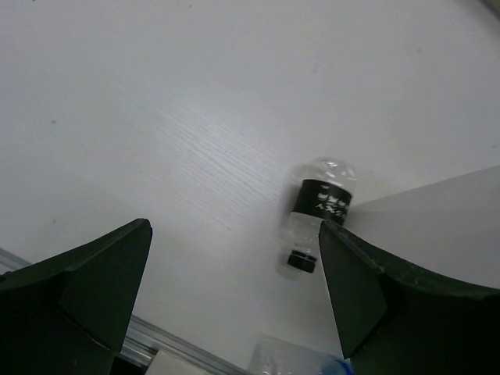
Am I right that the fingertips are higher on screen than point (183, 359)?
Yes.

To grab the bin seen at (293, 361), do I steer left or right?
Looks like right.

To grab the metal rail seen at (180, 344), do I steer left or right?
Looks like left.

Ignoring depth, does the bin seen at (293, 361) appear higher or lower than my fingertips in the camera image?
In the camera image, the bin seen at (293, 361) appears lower than the fingertips.

